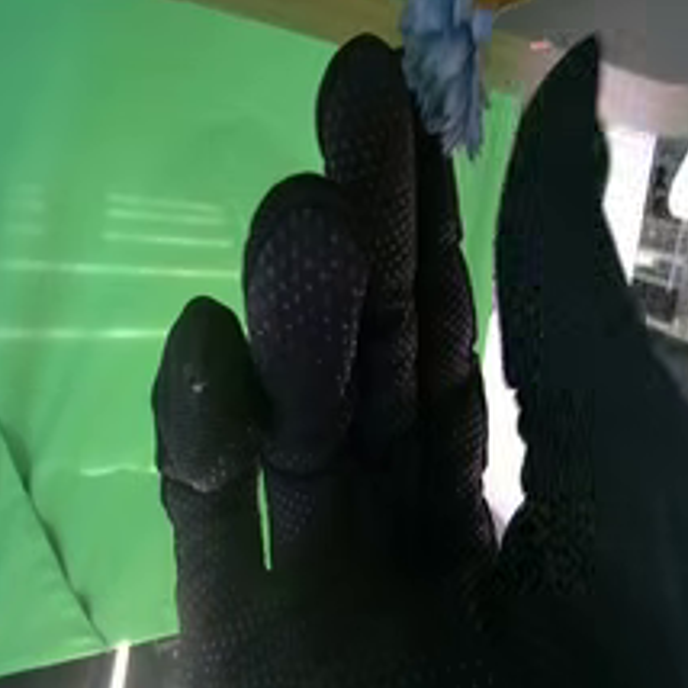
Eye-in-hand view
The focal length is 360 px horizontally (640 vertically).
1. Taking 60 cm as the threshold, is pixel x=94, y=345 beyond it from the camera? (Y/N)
Y.
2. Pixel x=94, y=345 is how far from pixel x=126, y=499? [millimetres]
Best guess: 302 mm.
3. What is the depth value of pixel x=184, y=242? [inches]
That's 40.6 in.
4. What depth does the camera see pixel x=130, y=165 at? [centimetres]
It's about 96.0 cm away.
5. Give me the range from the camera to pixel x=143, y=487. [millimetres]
Roughly 1168 mm from the viewpoint.
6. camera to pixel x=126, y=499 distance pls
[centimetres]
That's 115.4 cm.
